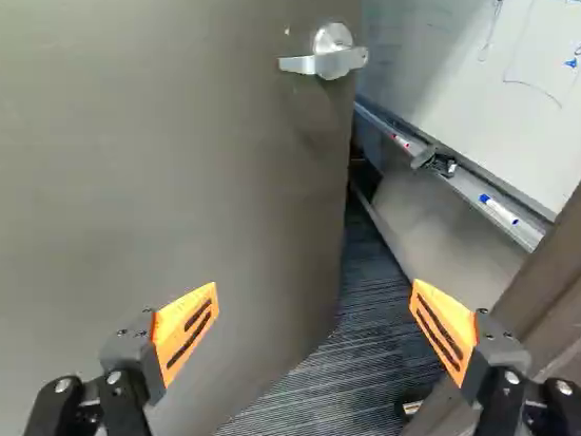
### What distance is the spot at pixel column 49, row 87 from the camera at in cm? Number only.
26.3

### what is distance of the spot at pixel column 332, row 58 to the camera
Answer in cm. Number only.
37.1

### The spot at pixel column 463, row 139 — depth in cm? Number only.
72.7

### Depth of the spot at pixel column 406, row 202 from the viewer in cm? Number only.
131.1

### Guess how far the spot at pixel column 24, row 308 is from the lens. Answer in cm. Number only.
33.1

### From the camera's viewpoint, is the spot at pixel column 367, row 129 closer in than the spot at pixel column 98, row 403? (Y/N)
N

